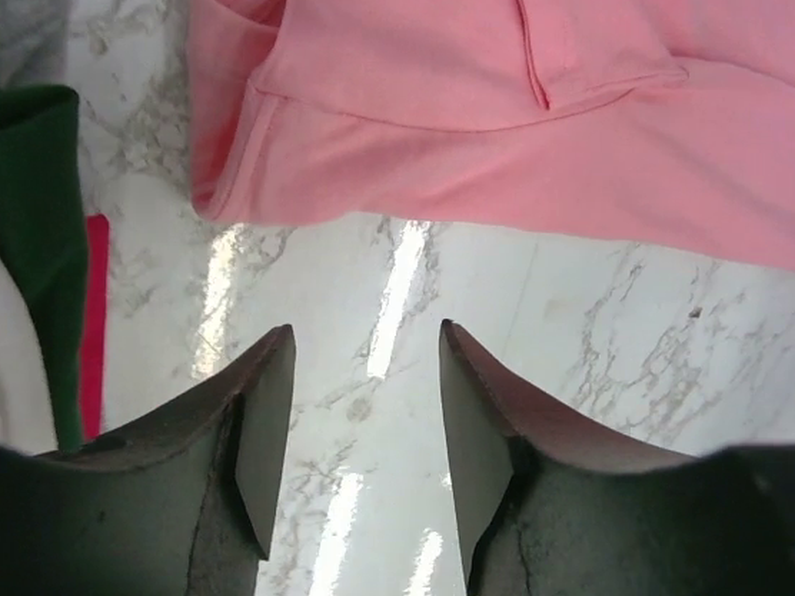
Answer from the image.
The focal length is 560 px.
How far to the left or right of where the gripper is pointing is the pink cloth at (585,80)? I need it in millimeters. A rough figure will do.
Right by 97 millimetres.
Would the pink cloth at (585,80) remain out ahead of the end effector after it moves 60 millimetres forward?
Yes.
